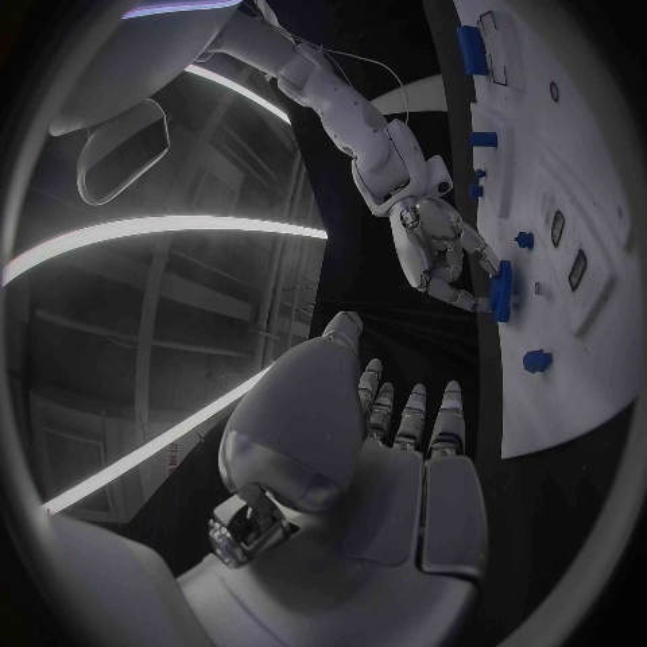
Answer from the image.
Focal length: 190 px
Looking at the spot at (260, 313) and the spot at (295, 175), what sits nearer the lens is the spot at (260, 313).
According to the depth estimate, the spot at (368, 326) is 3.7 feet from the camera.
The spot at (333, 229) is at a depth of 5.4 feet.
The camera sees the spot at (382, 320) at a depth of 3.6 feet.
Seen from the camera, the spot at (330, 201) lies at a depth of 4.8 feet.
